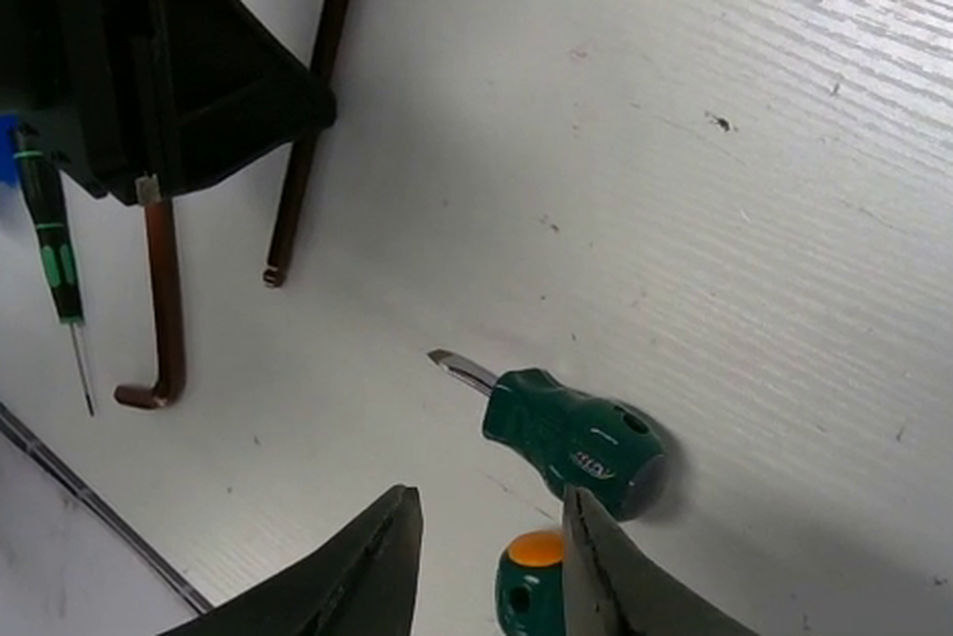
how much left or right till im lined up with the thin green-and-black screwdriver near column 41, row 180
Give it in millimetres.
237mm left
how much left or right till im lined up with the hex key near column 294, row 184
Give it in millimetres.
85mm left
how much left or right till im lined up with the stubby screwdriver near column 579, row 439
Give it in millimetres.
22mm right
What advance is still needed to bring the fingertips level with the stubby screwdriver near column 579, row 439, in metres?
0.061m
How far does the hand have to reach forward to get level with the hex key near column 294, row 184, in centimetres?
18.4cm
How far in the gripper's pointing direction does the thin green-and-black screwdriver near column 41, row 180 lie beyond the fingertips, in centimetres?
25.8cm
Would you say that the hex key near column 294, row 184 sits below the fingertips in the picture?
no
